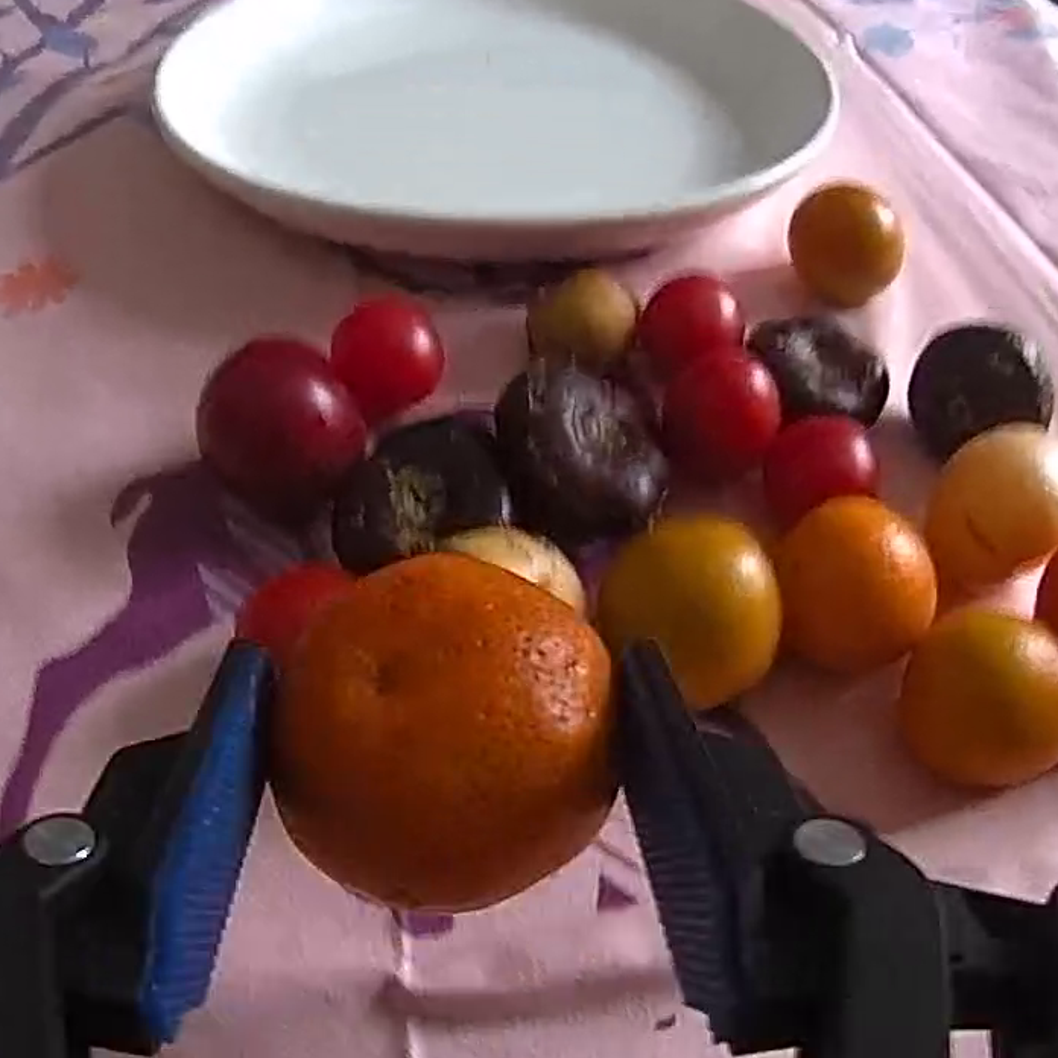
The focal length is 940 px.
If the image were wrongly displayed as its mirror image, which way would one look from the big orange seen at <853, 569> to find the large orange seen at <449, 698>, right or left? right
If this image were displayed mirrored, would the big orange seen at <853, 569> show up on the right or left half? left
